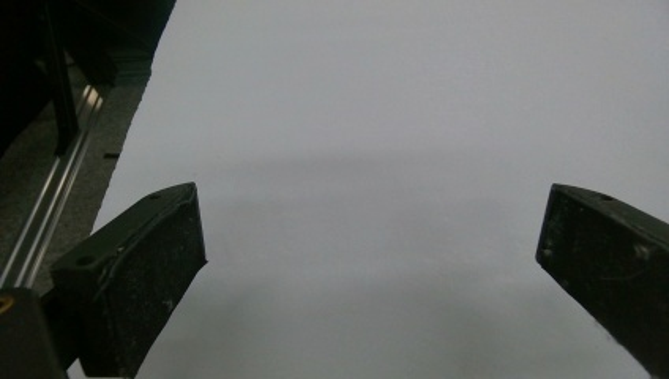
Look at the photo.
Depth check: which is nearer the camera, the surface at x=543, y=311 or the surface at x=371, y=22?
surface at x=543, y=311
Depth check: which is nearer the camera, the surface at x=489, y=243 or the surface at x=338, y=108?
surface at x=489, y=243
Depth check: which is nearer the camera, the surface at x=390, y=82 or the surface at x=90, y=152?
surface at x=390, y=82
